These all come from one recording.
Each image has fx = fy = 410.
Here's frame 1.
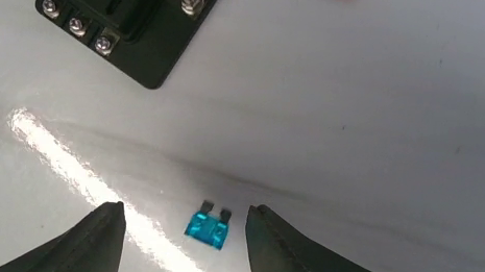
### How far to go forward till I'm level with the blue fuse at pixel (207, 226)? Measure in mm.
19 mm

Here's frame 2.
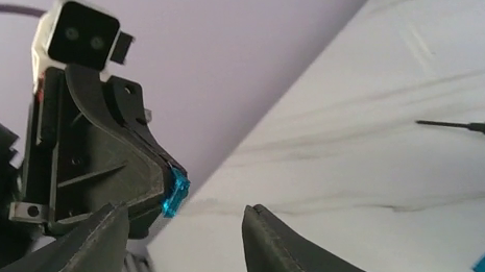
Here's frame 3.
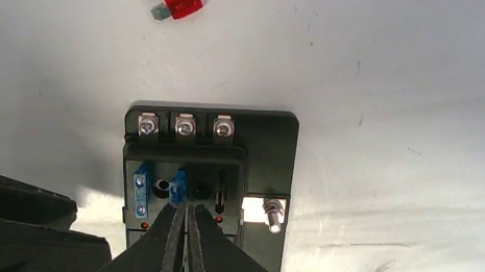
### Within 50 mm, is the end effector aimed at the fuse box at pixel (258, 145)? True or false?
True

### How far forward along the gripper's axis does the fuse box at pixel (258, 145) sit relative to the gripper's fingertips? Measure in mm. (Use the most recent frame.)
30 mm

